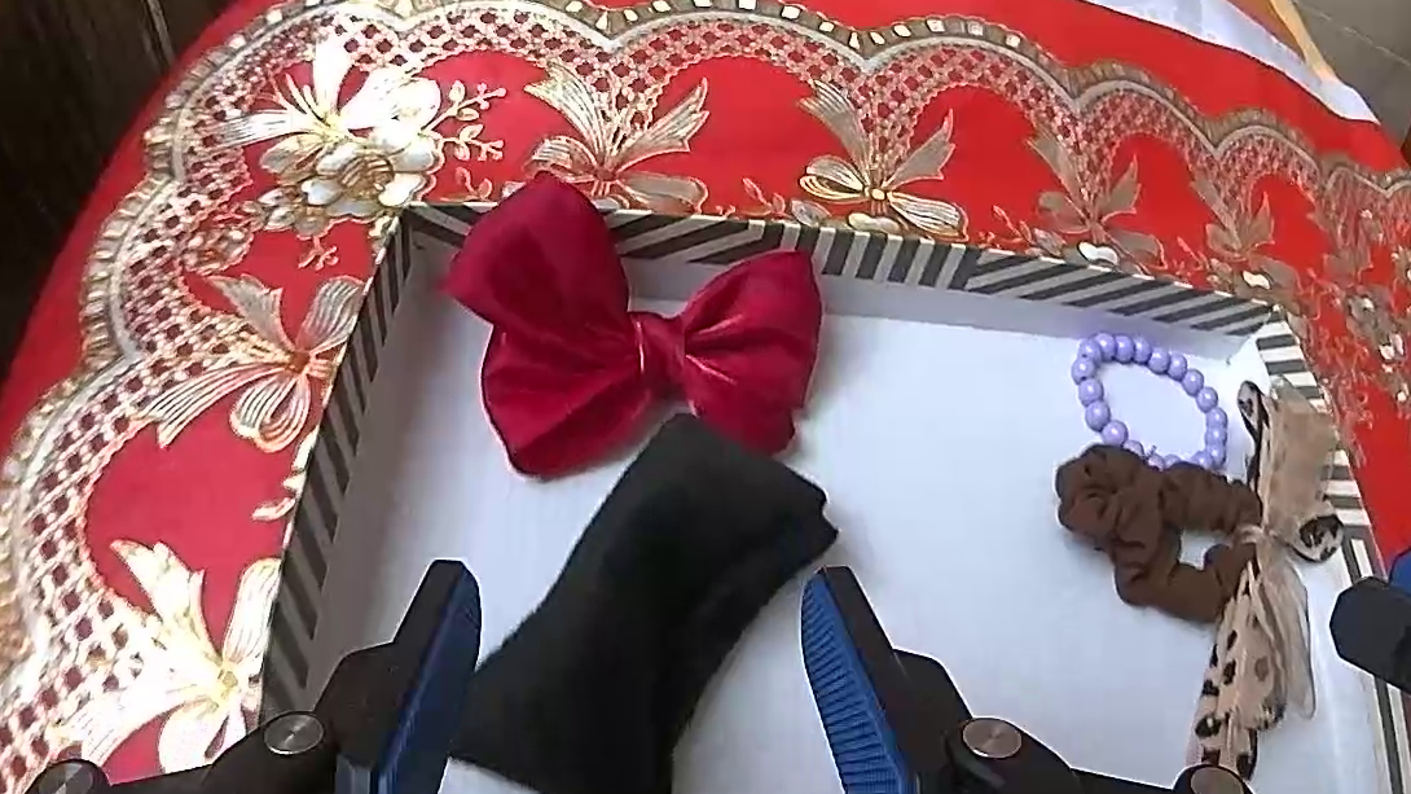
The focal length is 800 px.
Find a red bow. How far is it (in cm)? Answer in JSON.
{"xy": [571, 371], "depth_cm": 21.9}
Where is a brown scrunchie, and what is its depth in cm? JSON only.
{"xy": [1125, 505], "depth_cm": 19.9}
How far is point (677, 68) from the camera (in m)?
0.303
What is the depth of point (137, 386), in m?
0.226
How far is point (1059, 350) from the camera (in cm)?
25.9
